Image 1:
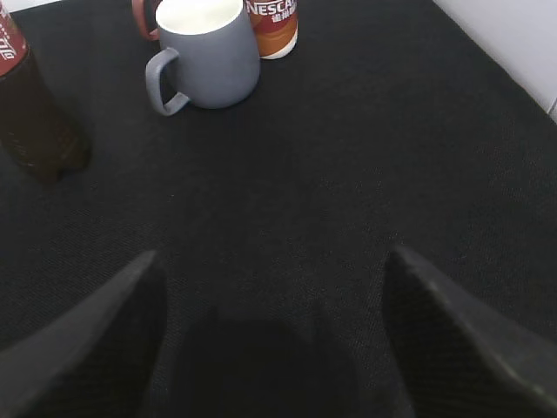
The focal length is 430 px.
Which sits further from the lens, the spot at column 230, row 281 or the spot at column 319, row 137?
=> The spot at column 319, row 137.
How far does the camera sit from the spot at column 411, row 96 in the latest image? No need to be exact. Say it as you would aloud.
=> Twenty-four centimetres.
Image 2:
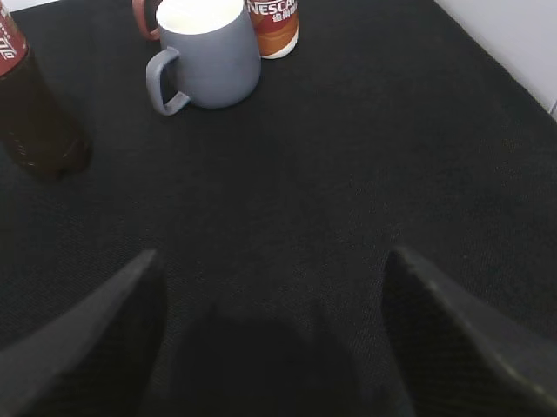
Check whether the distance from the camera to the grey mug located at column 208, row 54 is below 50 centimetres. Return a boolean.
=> True
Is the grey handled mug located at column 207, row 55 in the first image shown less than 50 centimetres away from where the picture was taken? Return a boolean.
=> True
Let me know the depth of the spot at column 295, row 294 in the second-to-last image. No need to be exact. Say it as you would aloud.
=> Eighteen centimetres.
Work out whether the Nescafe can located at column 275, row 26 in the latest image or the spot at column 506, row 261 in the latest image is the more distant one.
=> The Nescafe can located at column 275, row 26 in the latest image.
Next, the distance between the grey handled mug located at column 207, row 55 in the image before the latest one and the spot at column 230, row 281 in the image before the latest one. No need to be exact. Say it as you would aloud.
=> Eleven centimetres.
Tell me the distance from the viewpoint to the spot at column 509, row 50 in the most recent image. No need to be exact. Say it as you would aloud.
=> Twenty-six centimetres.
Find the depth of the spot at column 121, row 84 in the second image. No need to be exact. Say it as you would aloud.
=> Twenty-seven centimetres.
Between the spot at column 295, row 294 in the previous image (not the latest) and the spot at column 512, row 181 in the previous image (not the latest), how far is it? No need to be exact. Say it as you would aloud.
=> Twelve centimetres.
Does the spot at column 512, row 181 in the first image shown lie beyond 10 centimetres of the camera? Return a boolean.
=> True
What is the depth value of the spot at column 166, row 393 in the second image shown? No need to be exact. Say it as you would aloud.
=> Seventeen centimetres.
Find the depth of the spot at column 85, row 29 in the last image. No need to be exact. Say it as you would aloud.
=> Thirty-one centimetres.
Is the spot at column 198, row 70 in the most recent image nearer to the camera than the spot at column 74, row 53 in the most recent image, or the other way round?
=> The spot at column 198, row 70 in the most recent image.
